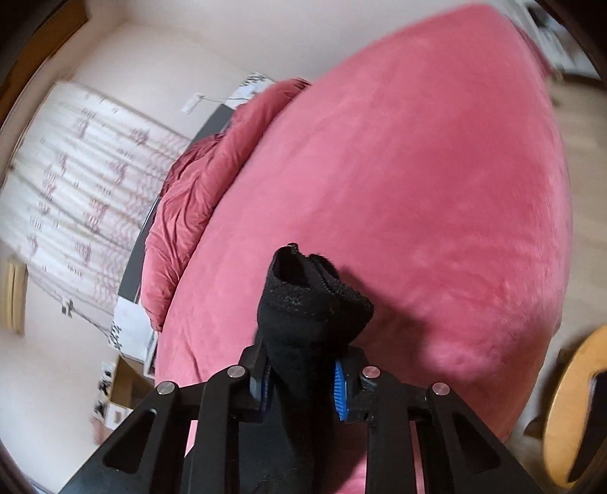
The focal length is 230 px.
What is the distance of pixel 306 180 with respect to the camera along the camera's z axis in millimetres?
396

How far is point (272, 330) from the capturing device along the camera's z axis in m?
0.08

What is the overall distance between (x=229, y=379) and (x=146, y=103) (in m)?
2.38

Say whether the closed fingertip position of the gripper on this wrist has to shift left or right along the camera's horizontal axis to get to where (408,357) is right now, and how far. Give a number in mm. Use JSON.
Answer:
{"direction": "right", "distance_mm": 76}

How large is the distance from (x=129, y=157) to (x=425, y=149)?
2.13 m

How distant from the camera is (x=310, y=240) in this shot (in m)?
0.31

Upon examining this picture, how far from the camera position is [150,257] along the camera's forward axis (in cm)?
111.9

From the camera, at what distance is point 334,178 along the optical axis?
1.070 feet

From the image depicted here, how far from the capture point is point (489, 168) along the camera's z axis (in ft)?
0.46

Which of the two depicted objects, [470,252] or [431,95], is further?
[431,95]

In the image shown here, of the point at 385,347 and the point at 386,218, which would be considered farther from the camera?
the point at 386,218

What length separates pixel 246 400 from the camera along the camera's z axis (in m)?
0.07

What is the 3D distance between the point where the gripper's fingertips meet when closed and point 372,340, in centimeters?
7.6

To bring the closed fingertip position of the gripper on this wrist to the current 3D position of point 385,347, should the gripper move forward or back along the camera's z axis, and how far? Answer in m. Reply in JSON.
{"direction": "forward", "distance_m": 0.034}

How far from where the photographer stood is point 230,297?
434 mm

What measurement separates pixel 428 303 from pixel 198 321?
0.54m

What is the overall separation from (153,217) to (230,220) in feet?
4.29

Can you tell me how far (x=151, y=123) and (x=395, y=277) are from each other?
2.20 m

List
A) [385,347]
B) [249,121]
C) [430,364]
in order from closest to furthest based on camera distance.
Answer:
[430,364] < [385,347] < [249,121]

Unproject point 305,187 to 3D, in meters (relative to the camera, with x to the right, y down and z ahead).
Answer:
(0.007, -0.134, 0.386)

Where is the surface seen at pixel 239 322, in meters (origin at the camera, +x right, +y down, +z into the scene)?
(-0.099, 0.092, 0.363)

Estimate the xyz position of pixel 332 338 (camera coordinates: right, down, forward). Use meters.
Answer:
(0.012, 0.027, 0.084)

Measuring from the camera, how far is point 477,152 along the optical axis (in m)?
0.15

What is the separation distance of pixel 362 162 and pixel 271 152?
1.712 feet

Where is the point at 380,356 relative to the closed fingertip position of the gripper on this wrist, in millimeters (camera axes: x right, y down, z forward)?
(60, 33, 34)

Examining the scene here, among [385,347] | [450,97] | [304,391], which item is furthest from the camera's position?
[450,97]
